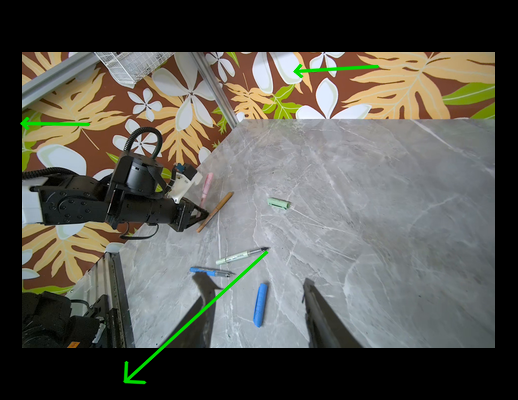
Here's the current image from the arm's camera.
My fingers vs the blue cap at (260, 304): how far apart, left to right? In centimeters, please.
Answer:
right by 0.5
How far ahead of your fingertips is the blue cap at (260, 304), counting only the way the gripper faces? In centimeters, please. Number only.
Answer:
10.9
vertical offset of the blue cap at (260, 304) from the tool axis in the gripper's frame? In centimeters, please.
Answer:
down by 17.9
